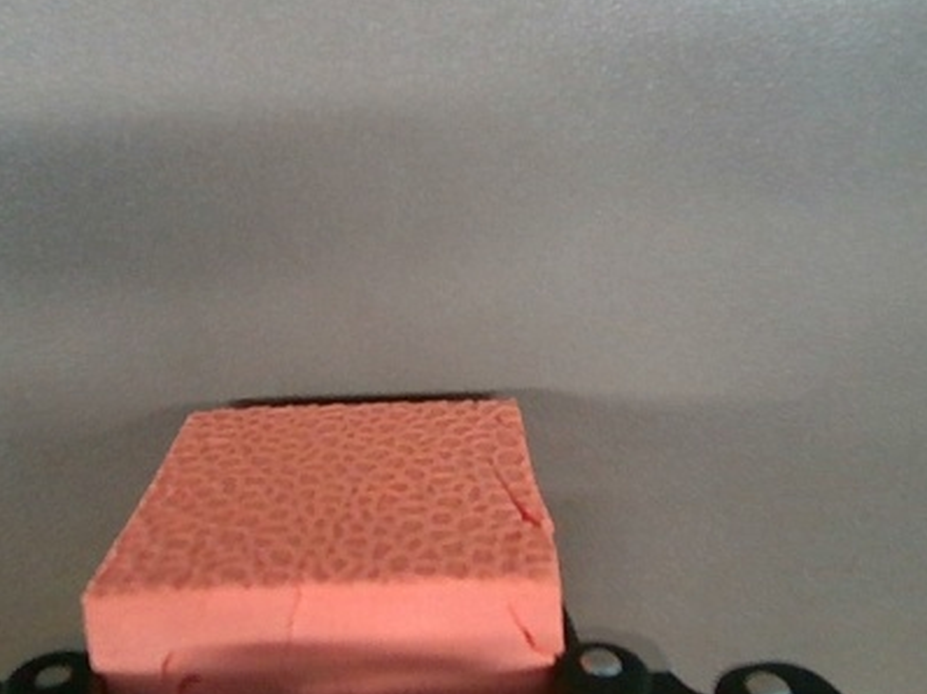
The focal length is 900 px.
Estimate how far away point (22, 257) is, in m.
0.162
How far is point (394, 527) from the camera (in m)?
0.123
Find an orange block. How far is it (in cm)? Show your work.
Location: (324, 597)
Endpoints: (85, 600), (560, 600)
Size in pixels = 560 - 85 = 475 px
Physical size ≈ 5.8 cm
Distance = focal length · physical size / size in pixels = 900 · 5.8 / 475 = 11.0 cm
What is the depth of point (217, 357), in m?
0.165
